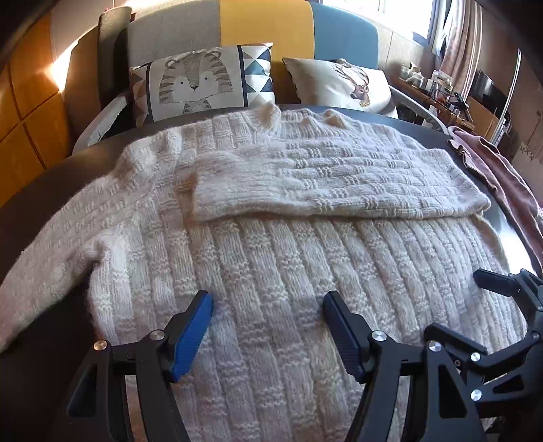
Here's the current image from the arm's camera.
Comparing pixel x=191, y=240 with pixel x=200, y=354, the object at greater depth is pixel x=191, y=240.
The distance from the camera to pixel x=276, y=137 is 210 mm.
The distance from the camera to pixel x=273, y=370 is 93 mm.
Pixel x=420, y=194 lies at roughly 165 mm from the camera.
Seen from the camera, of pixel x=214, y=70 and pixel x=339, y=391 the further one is pixel x=214, y=70.
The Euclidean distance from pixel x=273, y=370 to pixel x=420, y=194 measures 201 mm.
